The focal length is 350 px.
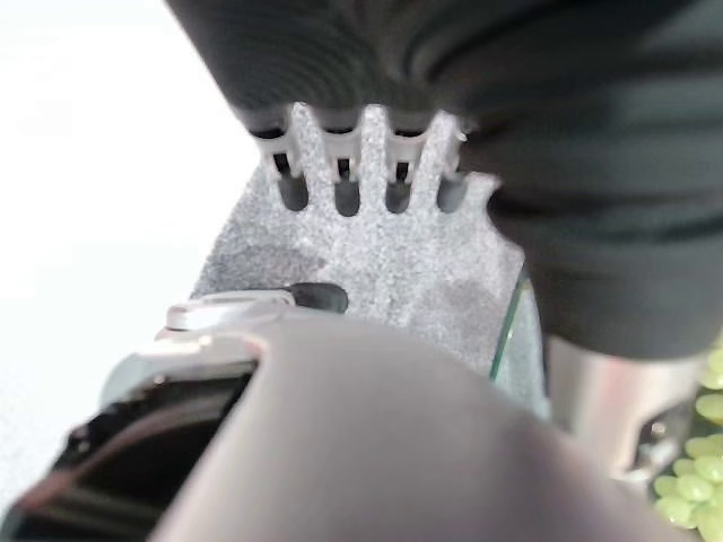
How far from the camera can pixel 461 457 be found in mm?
96

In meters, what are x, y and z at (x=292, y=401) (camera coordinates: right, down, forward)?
(-0.028, 0.038, 0.120)

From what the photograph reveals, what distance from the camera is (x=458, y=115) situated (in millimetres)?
73

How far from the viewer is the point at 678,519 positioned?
296 millimetres

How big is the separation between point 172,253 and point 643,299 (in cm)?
72.8

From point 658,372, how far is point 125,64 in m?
0.897

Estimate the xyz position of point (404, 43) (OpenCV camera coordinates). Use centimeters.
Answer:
(0.6, -4.4, 6.2)

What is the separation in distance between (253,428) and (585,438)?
0.339ft

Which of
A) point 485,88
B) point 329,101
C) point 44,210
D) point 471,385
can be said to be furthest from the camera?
point 44,210

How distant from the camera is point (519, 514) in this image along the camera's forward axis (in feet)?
0.271

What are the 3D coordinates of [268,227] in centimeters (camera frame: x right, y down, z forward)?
(-19.8, -12.5, 66.3)

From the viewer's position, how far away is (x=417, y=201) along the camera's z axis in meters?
0.703

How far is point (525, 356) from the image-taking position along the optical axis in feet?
2.441

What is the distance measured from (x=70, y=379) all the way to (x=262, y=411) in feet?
2.462

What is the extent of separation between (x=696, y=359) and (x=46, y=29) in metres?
1.026

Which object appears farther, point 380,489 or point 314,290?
point 314,290

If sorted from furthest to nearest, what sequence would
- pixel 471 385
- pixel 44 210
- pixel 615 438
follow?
pixel 44 210
pixel 471 385
pixel 615 438

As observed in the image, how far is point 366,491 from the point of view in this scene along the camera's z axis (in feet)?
0.288

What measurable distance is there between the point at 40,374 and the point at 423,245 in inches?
30.04

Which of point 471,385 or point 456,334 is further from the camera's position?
point 456,334

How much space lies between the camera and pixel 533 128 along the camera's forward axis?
61mm

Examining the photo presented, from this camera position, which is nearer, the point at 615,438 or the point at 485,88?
the point at 485,88

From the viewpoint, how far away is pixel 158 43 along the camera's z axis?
65.3 cm
